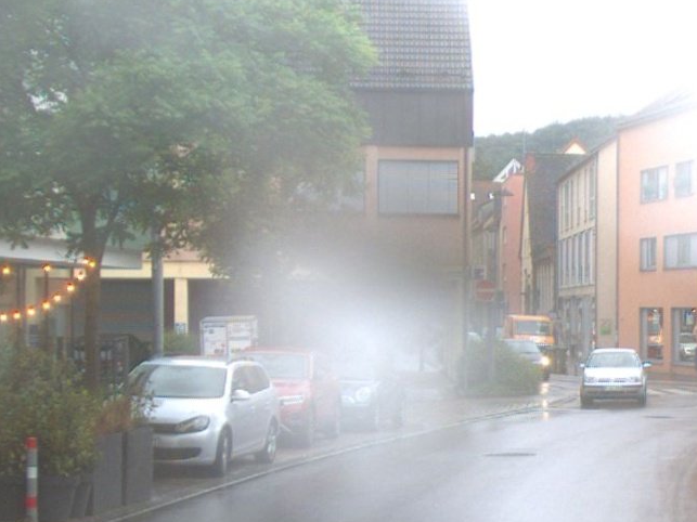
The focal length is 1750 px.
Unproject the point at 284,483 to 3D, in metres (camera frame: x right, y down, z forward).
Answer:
(-0.78, 2.64, 21.96)

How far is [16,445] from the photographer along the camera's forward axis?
17396mm

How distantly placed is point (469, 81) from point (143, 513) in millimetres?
35074

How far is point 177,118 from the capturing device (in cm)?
1676

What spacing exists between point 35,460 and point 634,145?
62232mm

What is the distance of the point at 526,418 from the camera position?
5002cm

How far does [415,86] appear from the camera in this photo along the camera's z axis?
171 feet

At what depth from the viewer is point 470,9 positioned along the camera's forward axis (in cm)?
5466

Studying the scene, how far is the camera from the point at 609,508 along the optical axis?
1740 centimetres

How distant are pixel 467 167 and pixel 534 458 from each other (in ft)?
89.6

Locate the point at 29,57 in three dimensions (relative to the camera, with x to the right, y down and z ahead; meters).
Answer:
(-3.21, -1.96, 18.63)

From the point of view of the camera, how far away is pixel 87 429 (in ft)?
57.0

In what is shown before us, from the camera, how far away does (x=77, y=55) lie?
22.0m

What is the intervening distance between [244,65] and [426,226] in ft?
113

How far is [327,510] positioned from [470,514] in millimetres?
1583

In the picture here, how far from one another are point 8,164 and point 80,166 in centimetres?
119

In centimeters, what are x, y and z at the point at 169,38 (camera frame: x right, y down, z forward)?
(-179, -216, 1841)

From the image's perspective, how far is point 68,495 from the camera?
1699 cm
